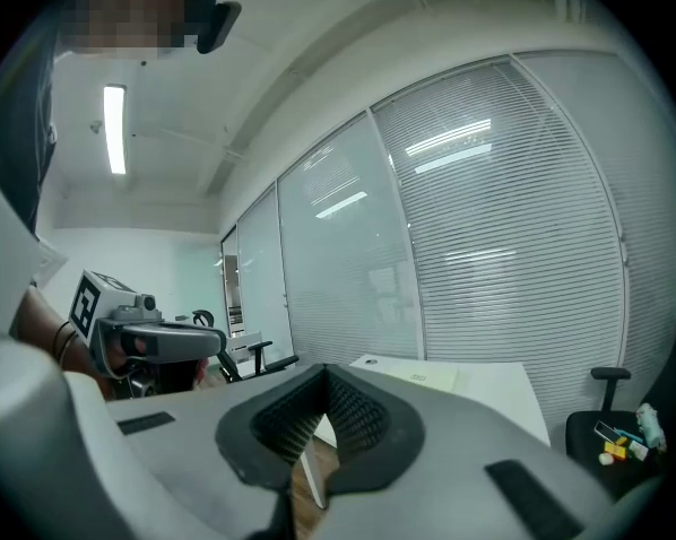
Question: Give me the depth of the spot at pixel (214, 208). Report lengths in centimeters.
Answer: 266.7cm.

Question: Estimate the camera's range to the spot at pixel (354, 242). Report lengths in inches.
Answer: 39.8in.

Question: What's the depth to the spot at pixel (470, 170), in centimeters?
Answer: 61.8cm.

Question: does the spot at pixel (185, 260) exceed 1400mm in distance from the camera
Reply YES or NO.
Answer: YES.

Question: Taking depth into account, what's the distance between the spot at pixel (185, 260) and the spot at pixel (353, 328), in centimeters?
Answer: 286.3cm.

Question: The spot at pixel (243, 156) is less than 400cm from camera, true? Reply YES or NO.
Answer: YES.

